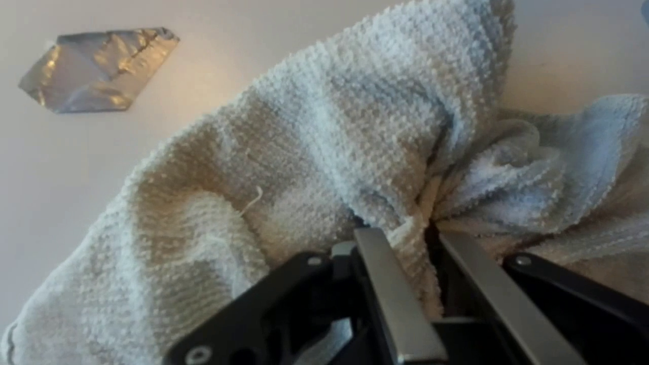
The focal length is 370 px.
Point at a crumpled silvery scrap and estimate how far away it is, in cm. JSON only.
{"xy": [101, 71], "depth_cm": 17.6}
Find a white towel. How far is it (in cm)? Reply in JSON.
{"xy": [304, 142], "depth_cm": 14.1}
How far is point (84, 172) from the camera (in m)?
0.174
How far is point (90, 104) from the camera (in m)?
0.175
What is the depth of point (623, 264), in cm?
13.9
